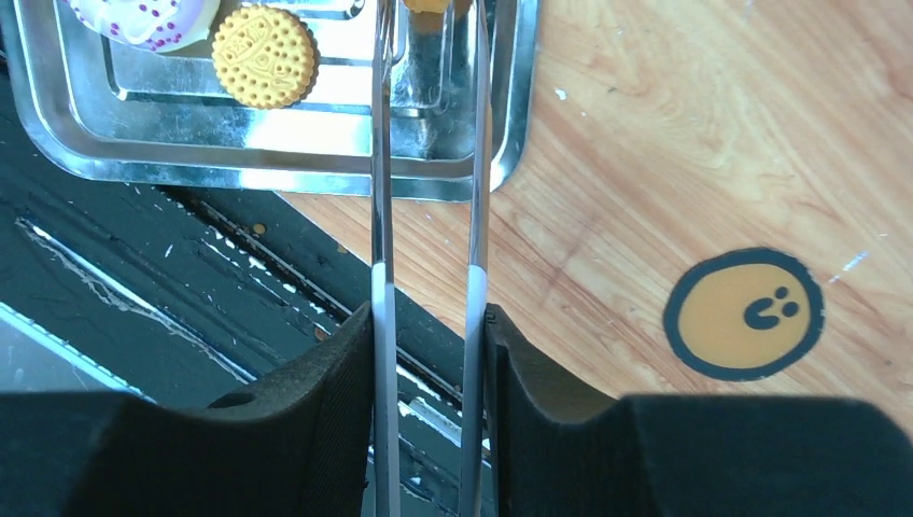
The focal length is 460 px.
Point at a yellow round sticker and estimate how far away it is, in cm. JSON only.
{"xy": [743, 318], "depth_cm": 26.6}
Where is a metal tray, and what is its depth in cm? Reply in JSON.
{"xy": [131, 117], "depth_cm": 24.3}
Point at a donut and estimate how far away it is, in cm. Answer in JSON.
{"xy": [156, 26], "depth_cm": 20.2}
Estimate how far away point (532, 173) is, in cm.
24.7
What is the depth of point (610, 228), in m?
0.255
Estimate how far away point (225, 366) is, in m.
0.278
